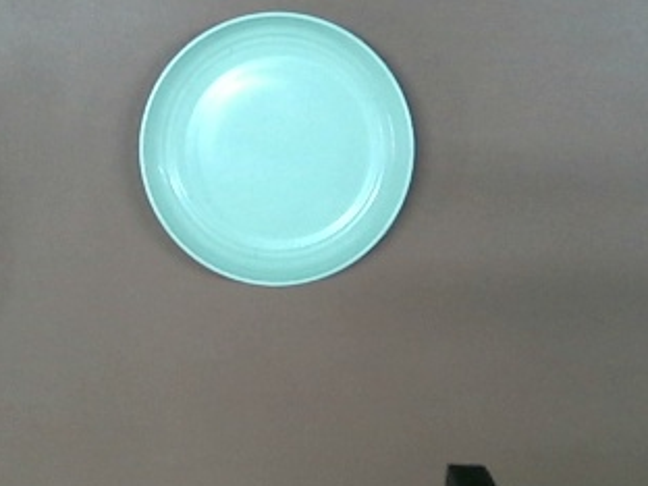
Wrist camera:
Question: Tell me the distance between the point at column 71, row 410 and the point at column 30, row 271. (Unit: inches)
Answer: 4.7

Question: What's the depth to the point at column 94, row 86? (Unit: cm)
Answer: 58.8

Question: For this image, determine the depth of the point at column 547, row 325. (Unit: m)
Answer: 0.639

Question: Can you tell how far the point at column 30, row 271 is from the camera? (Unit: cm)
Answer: 61.5

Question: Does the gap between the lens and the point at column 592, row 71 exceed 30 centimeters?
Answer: Yes.

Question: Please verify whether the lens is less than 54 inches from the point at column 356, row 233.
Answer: Yes.

